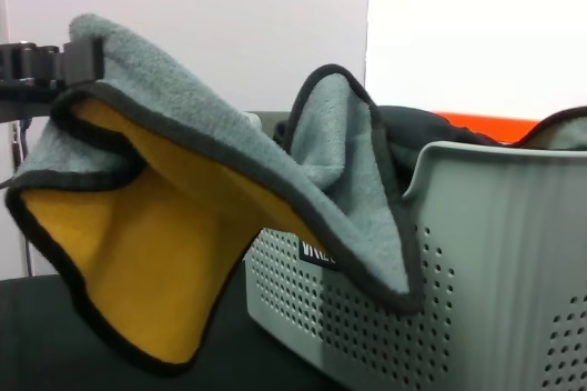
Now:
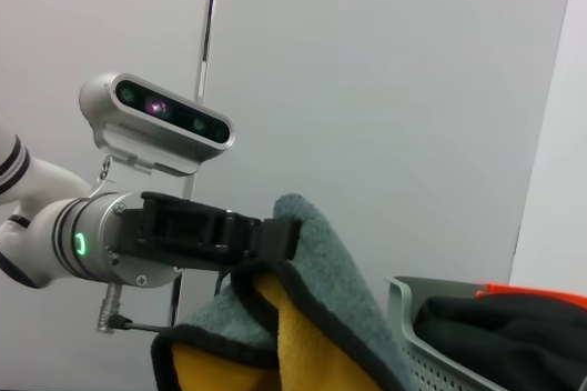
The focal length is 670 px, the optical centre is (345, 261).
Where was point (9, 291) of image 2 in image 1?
out of view
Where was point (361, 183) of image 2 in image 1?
[196, 26]
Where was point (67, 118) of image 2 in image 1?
out of view
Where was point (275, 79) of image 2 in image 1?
out of view
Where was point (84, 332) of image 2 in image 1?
out of view
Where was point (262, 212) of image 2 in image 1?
hidden
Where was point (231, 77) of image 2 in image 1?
out of view
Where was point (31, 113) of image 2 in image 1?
out of view
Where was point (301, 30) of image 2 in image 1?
out of view
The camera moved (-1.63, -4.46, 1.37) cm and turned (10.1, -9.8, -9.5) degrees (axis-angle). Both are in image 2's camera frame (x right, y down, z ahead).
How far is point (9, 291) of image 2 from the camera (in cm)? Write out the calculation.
In image 1: out of view, so can't triangulate
Depth by eye ≈ 69.0 cm
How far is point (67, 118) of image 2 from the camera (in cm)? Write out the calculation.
In image 1: out of view, so can't triangulate
Depth by eye ≈ 67.8 cm
